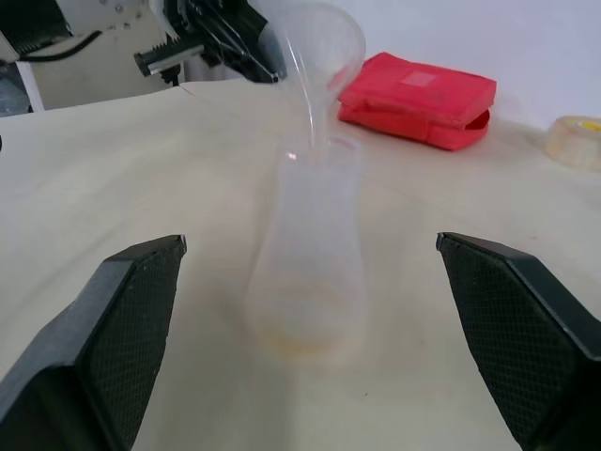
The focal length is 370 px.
The distance from the camera to the point at (x=591, y=124) exceeds that to the point at (x=242, y=48) by 311 mm.
From the lens, the point at (x=95, y=280) is about 69 mm away.
Out of the point at (x=276, y=31) and the point at (x=360, y=109), the one further from the camera is the point at (x=360, y=109).
Seen from the camera, the point at (x=536, y=312) lies at a depth of 64 mm.
